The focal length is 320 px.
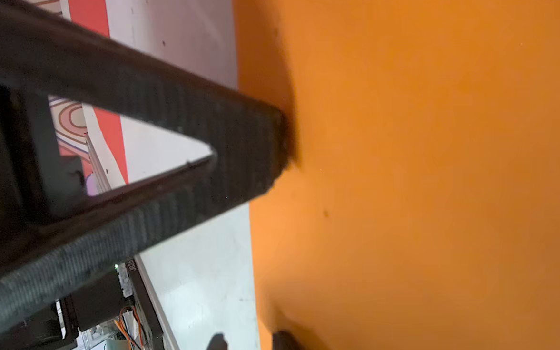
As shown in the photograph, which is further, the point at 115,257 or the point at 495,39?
the point at 115,257

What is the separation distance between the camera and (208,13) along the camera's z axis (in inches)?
3.55

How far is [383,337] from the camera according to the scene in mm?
65

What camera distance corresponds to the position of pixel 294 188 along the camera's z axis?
7.7cm

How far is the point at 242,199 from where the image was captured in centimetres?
7.2

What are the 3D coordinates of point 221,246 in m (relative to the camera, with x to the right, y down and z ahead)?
(-0.023, 0.026, 0.123)

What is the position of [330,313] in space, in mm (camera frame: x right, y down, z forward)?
(11, 30, 76)

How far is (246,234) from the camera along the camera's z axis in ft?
0.340

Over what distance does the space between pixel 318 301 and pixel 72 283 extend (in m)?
0.055

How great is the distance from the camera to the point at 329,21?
5.5cm

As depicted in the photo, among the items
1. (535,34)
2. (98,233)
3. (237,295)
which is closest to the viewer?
(535,34)

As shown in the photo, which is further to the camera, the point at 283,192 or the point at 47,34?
the point at 283,192

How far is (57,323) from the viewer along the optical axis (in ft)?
1.034

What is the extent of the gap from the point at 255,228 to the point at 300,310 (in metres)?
0.025

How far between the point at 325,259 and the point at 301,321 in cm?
2.4

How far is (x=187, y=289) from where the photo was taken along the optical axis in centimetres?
18.5

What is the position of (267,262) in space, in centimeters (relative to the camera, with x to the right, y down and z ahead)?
(-0.4, 2.4, 9.5)

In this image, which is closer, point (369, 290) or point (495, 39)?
point (495, 39)

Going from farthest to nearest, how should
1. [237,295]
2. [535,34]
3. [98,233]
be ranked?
1. [237,295]
2. [98,233]
3. [535,34]

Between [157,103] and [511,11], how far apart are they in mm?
55

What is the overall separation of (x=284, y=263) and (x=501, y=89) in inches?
2.49

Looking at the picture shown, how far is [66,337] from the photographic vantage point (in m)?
0.316
